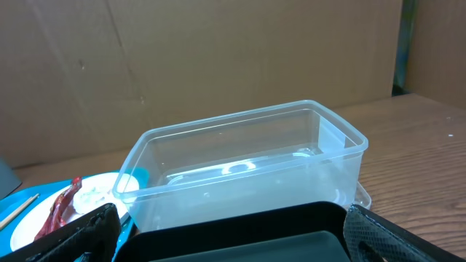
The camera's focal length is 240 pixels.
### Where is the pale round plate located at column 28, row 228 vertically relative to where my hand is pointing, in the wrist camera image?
Down by 0.223 meters

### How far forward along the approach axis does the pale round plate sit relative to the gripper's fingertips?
0.198 meters

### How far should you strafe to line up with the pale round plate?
Left by 0.321 meters

